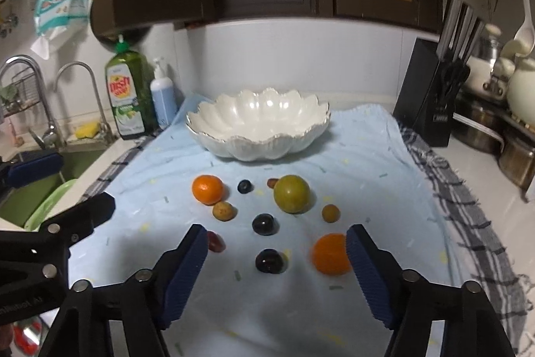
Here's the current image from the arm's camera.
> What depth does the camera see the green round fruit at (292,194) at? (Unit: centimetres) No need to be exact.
~29cm
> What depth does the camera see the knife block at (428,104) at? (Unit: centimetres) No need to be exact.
~42cm
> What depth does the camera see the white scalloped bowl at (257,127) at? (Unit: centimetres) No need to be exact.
~54cm
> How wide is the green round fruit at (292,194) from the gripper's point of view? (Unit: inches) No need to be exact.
~2in
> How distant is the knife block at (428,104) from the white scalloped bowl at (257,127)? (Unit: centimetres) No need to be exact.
~39cm
